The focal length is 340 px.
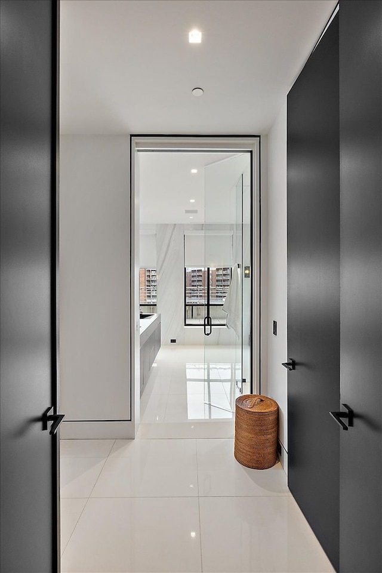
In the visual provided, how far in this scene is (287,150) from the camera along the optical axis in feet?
7.43

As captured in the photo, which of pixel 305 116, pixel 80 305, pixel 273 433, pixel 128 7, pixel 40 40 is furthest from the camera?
pixel 80 305

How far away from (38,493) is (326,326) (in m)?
1.36

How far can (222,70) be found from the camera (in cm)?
200

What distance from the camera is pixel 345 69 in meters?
1.21

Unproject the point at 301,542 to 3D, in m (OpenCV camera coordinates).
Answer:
(0.57, 1.31, 1.74)

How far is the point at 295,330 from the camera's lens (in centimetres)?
207

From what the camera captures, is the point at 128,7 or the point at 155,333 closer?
the point at 128,7

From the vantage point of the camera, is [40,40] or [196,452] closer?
[40,40]

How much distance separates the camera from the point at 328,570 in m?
1.57

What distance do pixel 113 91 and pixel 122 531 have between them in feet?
8.63

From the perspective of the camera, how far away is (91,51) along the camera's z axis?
5.95 ft

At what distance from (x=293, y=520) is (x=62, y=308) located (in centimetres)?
225

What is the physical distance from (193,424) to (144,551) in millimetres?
1518

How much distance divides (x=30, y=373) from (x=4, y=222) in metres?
0.49

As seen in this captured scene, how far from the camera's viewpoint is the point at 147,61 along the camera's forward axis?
1.91 meters

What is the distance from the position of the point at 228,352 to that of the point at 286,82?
7.57ft

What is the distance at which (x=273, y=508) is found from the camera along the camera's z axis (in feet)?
6.62

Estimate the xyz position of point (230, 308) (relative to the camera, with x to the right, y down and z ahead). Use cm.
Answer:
(39, 22, 339)

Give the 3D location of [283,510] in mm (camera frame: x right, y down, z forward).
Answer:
(548, 1320, 2002)

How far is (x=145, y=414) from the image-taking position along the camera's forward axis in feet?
11.4

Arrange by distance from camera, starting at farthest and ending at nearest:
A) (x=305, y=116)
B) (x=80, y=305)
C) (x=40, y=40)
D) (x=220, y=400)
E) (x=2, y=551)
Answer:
(x=220, y=400)
(x=80, y=305)
(x=305, y=116)
(x=40, y=40)
(x=2, y=551)
